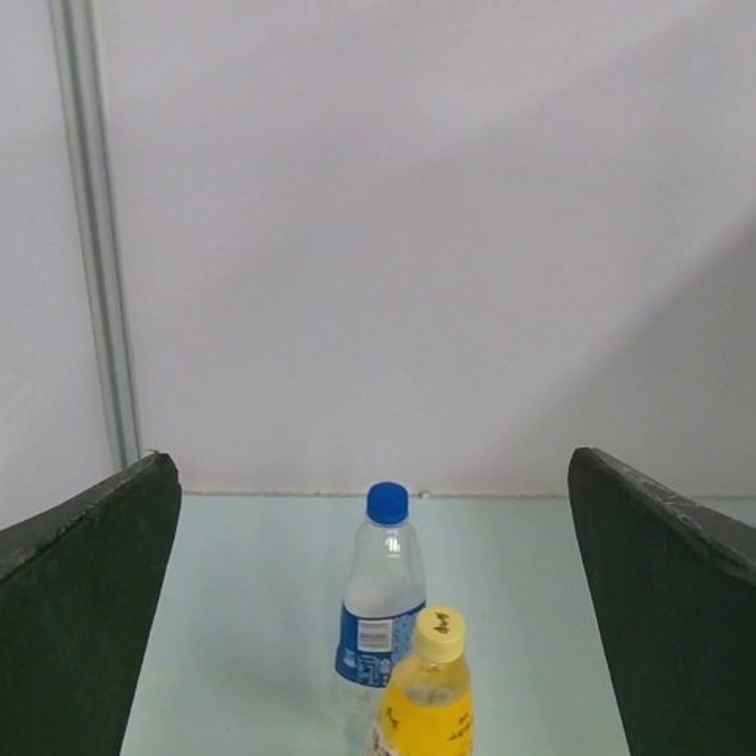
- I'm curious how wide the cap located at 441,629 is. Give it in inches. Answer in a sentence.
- Width-wise, the cap located at 441,629 comes in at 1.2 inches.
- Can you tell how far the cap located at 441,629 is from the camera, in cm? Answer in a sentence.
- In camera coordinates, the cap located at 441,629 has a depth of 39.1 centimetres.
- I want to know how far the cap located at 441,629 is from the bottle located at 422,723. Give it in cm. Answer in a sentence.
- In the real scene, the cap located at 441,629 and the bottle located at 422,723 are separated by 6.2 centimetres, point to point.
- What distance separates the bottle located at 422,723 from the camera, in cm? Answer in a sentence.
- The bottle located at 422,723 appears at a camera distance of 40.1 centimetres.
